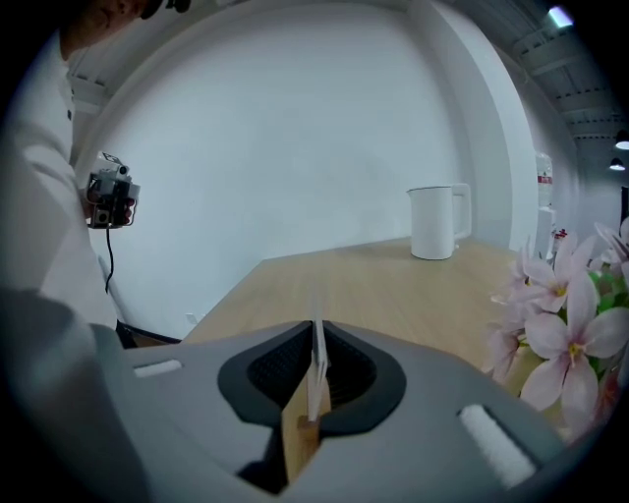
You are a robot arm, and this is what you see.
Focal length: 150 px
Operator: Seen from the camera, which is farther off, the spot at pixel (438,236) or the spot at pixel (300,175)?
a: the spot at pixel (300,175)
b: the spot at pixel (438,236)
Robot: a: the spot at pixel (300,175)
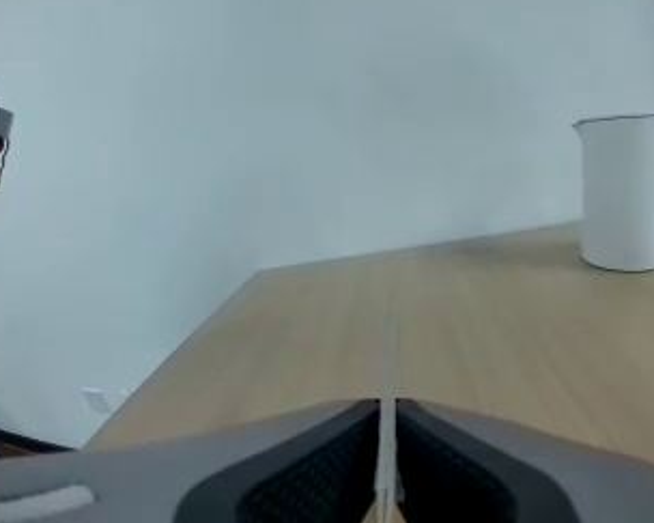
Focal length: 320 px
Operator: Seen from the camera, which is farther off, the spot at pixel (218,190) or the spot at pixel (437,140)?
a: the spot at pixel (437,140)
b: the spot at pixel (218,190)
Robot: b: the spot at pixel (218,190)
